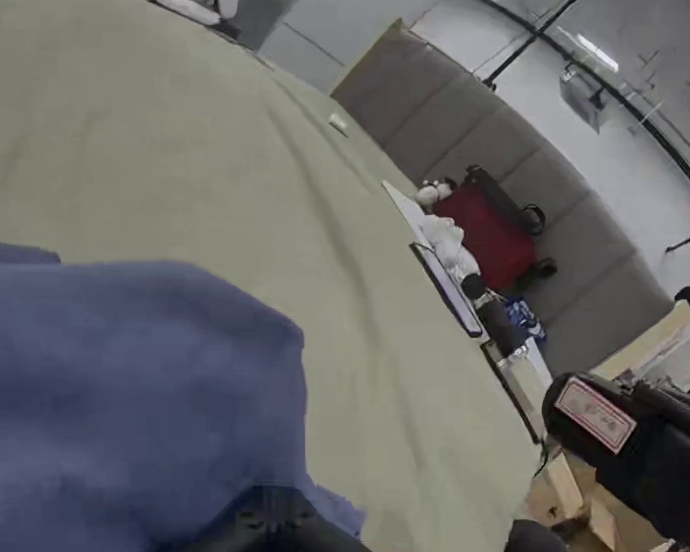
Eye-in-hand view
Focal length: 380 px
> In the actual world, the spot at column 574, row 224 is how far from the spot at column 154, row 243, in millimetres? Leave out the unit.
870
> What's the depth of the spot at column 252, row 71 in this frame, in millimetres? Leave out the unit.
699
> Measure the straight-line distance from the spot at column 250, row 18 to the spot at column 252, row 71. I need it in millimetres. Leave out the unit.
2977
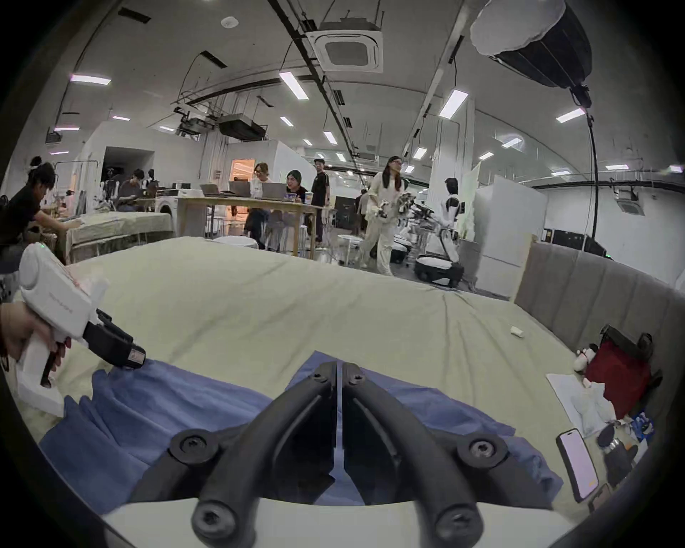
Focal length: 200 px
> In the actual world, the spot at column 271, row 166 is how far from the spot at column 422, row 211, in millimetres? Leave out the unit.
5755
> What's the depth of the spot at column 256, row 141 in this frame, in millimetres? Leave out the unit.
5909
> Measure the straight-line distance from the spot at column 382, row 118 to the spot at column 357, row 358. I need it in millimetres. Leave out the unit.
8341
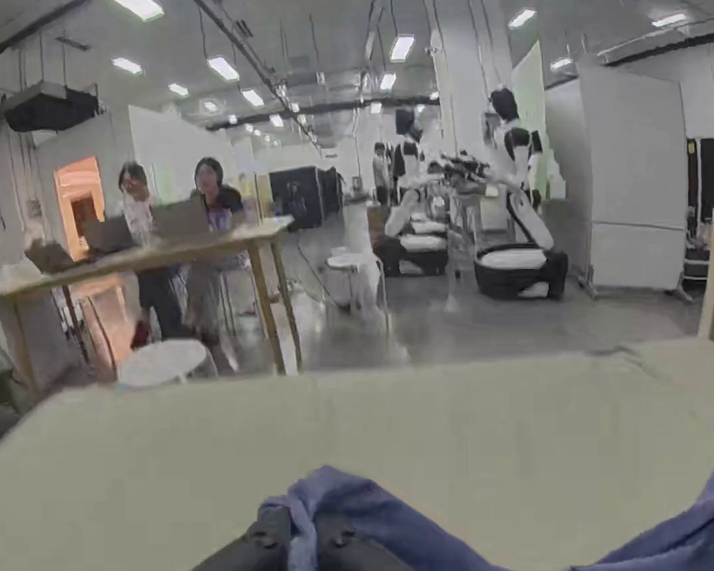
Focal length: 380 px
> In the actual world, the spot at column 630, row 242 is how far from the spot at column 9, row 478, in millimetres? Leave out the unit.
3687
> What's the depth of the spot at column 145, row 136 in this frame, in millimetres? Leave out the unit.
5965
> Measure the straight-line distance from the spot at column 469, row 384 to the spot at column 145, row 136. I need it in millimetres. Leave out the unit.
7198
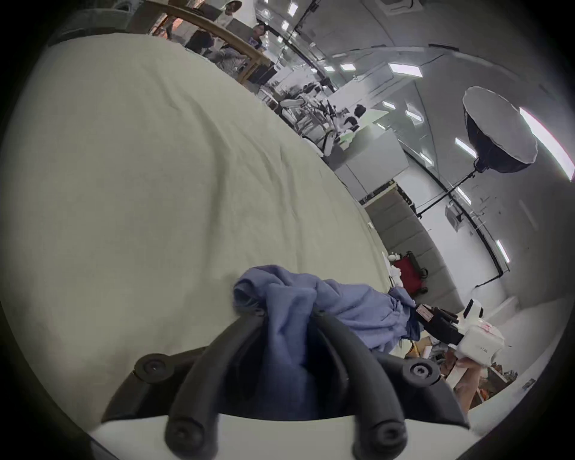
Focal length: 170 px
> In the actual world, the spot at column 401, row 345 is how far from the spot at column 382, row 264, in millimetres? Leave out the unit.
406
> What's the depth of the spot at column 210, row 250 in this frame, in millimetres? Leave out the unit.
122
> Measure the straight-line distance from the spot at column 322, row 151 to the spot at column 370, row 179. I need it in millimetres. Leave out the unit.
1209
